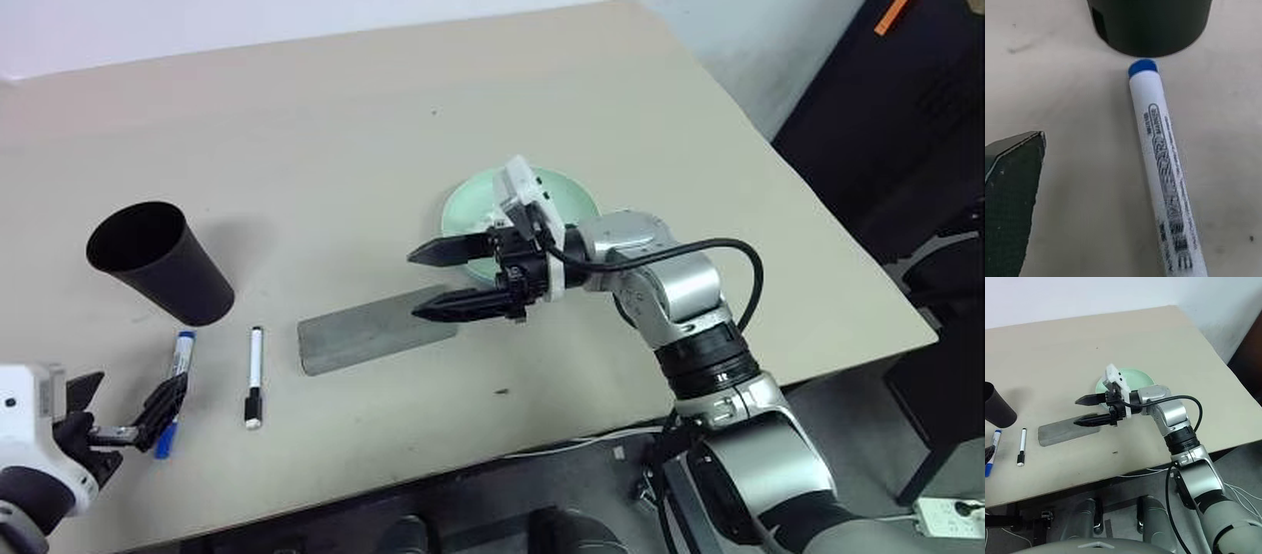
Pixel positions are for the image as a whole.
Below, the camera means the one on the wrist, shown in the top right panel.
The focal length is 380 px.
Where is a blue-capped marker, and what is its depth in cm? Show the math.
Pixel: (1166, 200)
Opposite edges: (1152, 205), (1188, 197)
Span in pixels = √((1188 − 1152)² + (205 − 197)²) = 37 px
Actual span ≈ 1.2 cm
Depth = focal length × actual span / span in pixels = 380 × 1.2 / 37 = 12.3 cm
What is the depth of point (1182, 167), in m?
0.136
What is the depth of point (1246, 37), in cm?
16.8
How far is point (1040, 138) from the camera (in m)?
0.100
